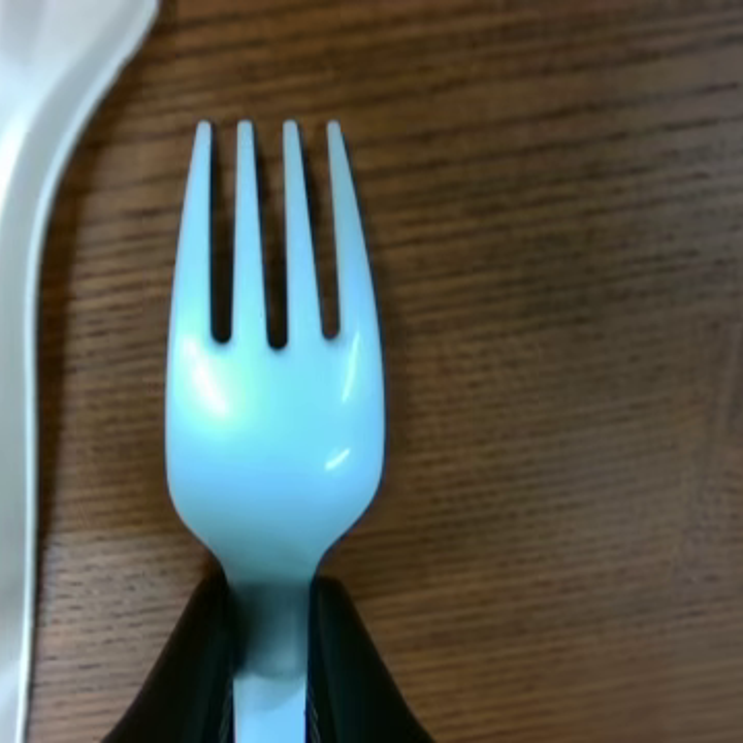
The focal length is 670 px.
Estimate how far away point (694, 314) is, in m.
0.091
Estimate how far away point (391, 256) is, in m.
0.082
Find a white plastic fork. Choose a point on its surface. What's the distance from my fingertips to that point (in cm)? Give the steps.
Where the fingertips would meet: at (270, 610), depth ~ 9.5 cm
White plastic fork: at (271, 411), depth ~ 8.0 cm
Forward = object depth - fingertip depth = 8.0 - 9.5 = -1.5 cm
Right of the fingertips ~ 0.0 cm
Down from the fingertips ~ -2.9 cm
Straight-line distance = sqrt(forward**2 + right**2 + down**2) = sqrt((-1.5)**2 + 0.0**2 + (-2.9)**2) = 3.3 cm
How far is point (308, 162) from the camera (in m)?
0.077
